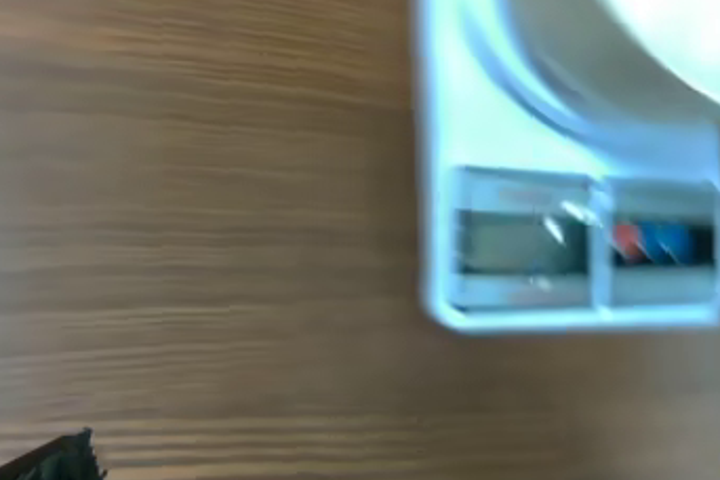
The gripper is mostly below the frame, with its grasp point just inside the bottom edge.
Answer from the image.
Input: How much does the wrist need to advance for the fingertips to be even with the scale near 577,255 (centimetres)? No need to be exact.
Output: Approximately 18 centimetres.
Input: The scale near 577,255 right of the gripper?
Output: Yes.
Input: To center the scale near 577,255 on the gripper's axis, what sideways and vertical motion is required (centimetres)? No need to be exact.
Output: Right 6 centimetres; down 6 centimetres.
